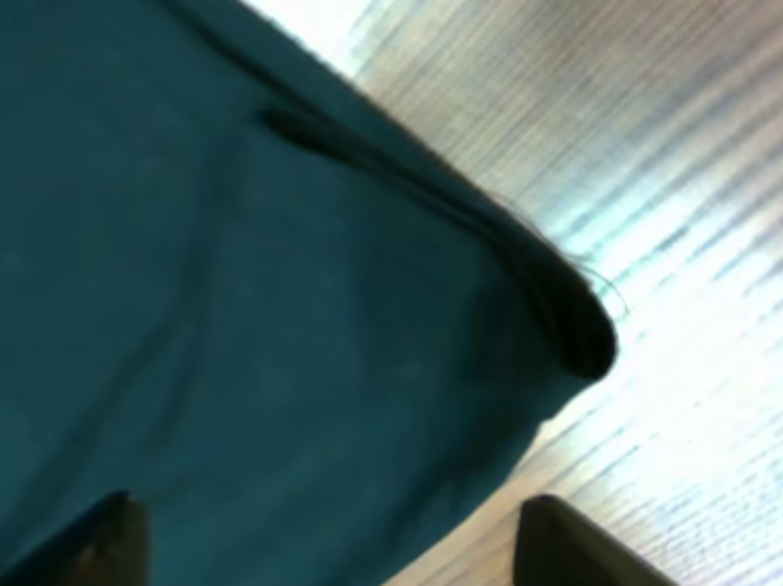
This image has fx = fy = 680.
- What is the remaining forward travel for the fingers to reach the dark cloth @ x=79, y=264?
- approximately 12.7 centimeters
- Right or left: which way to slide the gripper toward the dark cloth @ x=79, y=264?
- left
